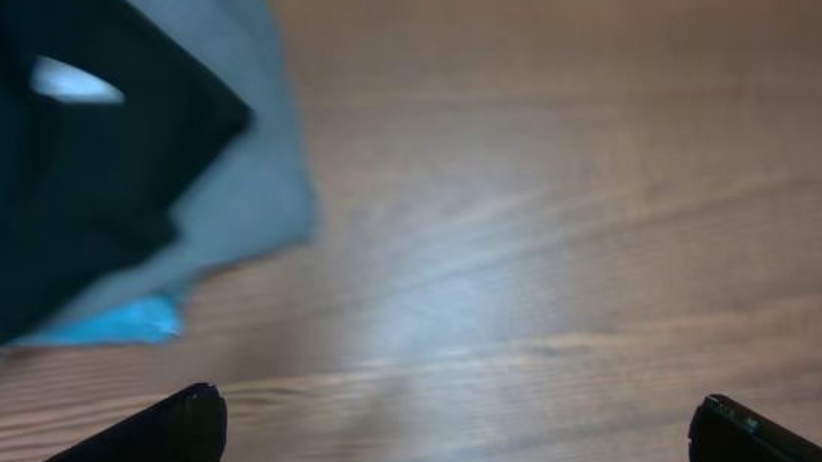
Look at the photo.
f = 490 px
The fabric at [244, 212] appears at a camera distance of 32 cm.
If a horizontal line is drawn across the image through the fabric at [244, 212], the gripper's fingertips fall below it.
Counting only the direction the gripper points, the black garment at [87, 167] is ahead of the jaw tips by 19 cm.
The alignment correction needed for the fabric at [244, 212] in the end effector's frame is 14 cm left and 6 cm down.
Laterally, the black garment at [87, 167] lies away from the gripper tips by 20 cm left.
